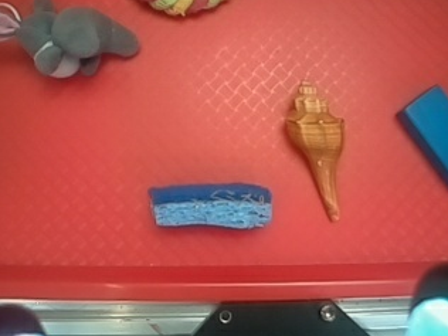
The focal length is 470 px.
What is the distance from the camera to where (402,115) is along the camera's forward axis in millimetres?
326

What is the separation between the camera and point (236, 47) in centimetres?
34.0

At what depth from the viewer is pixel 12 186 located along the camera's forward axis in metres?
0.34

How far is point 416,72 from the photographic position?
335mm

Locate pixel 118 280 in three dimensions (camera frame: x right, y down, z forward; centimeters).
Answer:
(-7.1, 7.6, 31.9)

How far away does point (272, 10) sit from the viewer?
1.118ft

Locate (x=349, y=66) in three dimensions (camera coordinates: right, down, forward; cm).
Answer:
(9.2, -7.3, 33.7)

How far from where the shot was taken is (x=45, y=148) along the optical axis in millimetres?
340

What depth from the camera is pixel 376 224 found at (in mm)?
328

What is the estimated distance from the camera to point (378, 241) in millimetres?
327

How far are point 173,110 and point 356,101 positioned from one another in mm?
133

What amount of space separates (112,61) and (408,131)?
0.22 meters

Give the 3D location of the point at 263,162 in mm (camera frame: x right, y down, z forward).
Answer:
(28, -4, 334)

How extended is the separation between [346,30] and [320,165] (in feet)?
0.34

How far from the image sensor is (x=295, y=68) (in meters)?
0.34

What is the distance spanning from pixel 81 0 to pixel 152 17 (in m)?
0.06

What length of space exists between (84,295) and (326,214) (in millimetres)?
174

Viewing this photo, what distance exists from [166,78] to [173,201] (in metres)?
0.10
